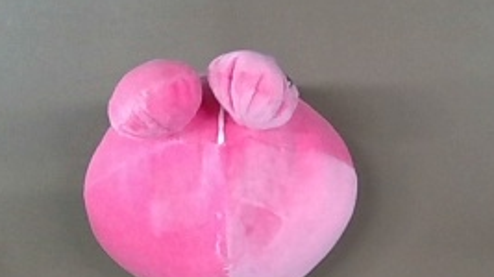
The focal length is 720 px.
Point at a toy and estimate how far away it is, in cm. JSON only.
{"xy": [224, 187], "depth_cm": 44.3}
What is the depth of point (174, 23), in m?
0.563
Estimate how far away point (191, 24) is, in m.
0.563
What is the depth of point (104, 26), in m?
0.563
